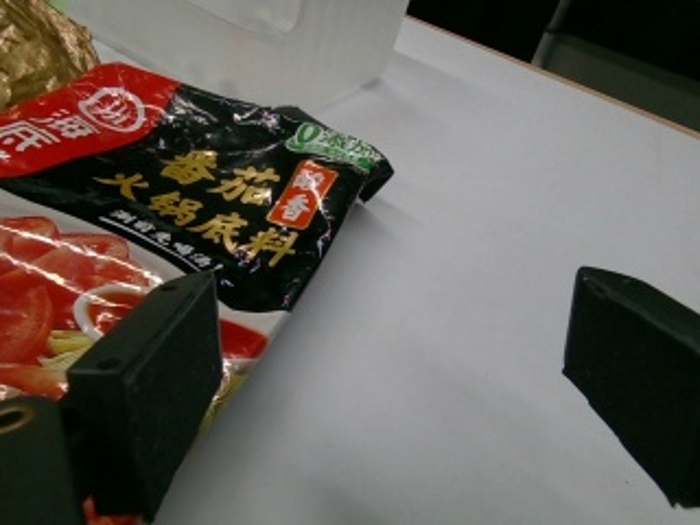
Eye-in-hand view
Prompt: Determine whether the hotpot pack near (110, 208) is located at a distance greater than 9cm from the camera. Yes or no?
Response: Yes.

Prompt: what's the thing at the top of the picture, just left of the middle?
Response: it's a translucent whitish plastic container, only partly in view.

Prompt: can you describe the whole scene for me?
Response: a black two-fingered gripper is open over a pale table, with a shiny red and black packet of tomato hotpot base on the left. behind the packet there's a translucent plastic container and something crinkly and gold in the top left corner. the right side of the table is mostly empty, and it's dark past the table's edge.

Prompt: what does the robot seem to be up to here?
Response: probably reaching to grab something off the table

